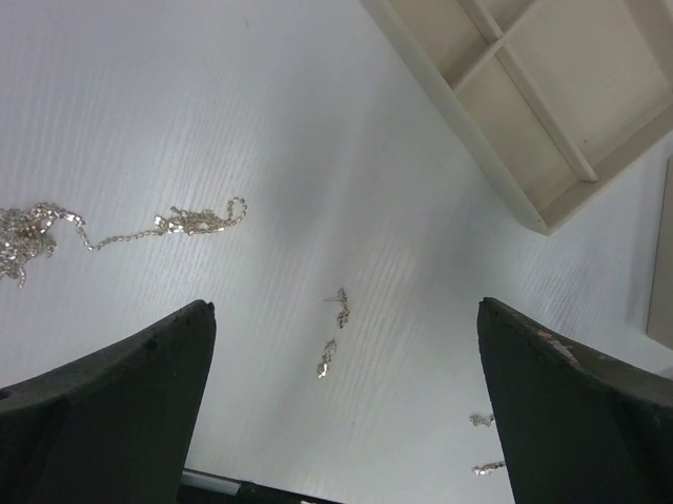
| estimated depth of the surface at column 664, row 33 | 26.5 cm |
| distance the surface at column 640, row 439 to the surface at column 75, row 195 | 29.4 cm |
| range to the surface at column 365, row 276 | 29.9 cm |
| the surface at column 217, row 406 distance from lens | 31.2 cm |
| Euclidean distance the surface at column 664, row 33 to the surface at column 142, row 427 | 33.7 cm |
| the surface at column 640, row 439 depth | 6.4 cm |
